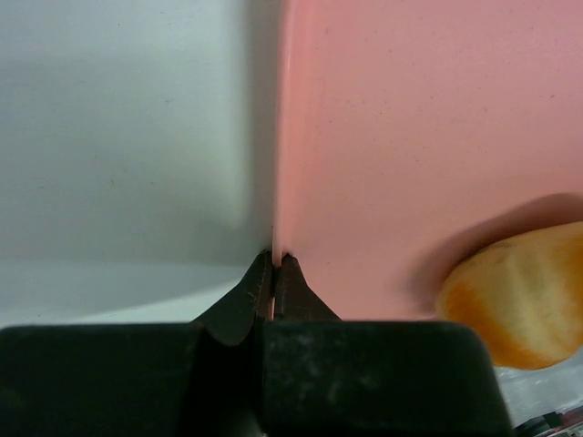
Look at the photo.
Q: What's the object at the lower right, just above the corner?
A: It's a rounded, yellowish-orange and cream item that looks like a bread roll or a piece of toy food.
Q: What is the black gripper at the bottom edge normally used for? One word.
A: Grasping
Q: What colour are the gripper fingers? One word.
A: Black
Q: The spot @ column 411, row 136 — depth? A rough figure will do.
A: 12 centimetres
Q: What is the true 3D distance from the spot @ column 411, row 136 to the point at column 87, row 103? A rough figure will do.
A: 10 centimetres
